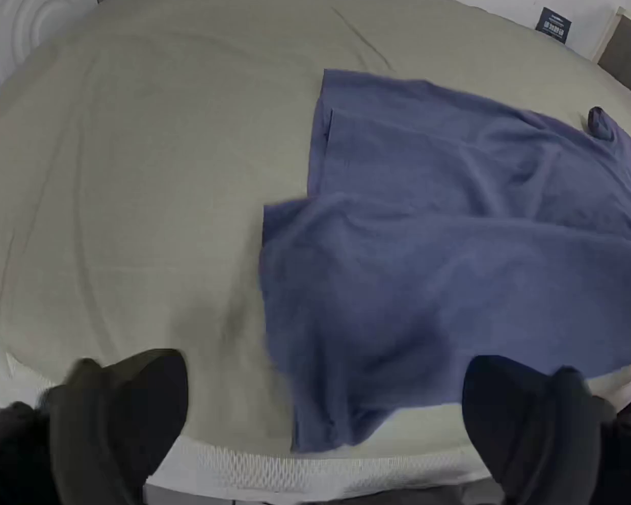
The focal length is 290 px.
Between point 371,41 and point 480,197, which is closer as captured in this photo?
point 480,197

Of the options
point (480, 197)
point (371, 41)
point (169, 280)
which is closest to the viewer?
point (169, 280)

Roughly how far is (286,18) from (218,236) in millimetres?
414

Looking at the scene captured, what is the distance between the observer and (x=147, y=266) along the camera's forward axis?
177mm

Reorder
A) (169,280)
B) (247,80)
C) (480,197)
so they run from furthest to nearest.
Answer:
(247,80), (480,197), (169,280)

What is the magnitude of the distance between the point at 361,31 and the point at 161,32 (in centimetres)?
33.3

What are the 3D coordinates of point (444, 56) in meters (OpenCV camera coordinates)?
(0.195, -0.294, 0.342)

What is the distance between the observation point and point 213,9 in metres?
0.397

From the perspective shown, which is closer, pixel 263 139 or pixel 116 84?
pixel 263 139

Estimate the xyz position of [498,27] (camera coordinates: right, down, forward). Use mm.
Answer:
(524, -634, 541)

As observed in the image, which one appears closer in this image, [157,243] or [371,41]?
[157,243]

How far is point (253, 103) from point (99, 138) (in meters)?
0.168

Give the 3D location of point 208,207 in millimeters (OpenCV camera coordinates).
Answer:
(-78, -31, 199)

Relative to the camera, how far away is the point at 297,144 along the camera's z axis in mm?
229

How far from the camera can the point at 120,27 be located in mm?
378

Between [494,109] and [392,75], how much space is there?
5.16 inches

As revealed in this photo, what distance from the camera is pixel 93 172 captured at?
210 mm

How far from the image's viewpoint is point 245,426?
0.139m

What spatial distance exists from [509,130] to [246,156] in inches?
11.21

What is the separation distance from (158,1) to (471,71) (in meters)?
0.733

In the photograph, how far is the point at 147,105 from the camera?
25.0cm

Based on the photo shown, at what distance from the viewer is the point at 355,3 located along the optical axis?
454mm

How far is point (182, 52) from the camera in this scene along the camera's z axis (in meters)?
0.303
